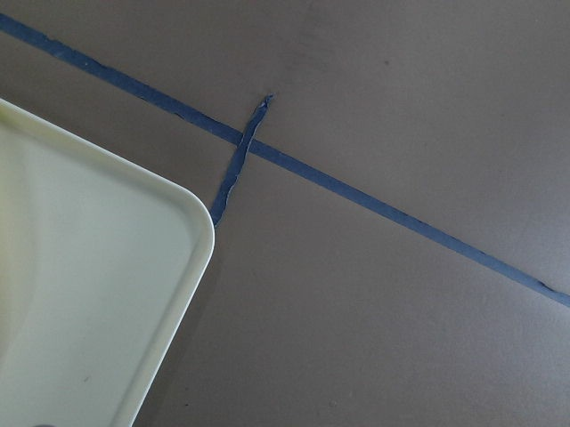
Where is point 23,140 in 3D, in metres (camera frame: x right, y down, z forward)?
(-0.152, -0.044, 0.240)

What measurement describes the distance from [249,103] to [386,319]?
0.189m

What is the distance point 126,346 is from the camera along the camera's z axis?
0.250 m

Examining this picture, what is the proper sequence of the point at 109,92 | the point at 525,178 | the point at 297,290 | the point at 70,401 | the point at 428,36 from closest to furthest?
the point at 70,401 < the point at 109,92 < the point at 297,290 < the point at 428,36 < the point at 525,178

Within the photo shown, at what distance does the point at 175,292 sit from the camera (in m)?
0.260

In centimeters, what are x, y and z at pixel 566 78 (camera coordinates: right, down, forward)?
(26.9, -13.1, 39.4)

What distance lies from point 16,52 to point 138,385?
0.695 feet

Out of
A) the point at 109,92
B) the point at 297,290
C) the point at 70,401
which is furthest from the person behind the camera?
the point at 297,290

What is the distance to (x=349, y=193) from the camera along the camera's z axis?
31.0cm

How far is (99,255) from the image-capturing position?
24.9 cm

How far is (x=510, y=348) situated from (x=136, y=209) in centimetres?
32.1

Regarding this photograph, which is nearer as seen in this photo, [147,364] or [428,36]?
[147,364]

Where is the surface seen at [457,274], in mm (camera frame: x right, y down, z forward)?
(140, 48, 338)

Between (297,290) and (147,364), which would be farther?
(297,290)

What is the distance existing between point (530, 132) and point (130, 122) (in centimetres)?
33.9

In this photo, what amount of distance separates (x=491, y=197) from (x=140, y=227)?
28.4 cm

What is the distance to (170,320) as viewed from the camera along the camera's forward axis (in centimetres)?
25.6

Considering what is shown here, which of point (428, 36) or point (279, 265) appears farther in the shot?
point (428, 36)

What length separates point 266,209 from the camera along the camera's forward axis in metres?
0.288

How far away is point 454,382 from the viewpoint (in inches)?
13.00

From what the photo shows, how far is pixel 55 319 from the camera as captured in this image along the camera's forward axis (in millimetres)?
239

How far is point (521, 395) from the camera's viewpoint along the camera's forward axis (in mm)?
352
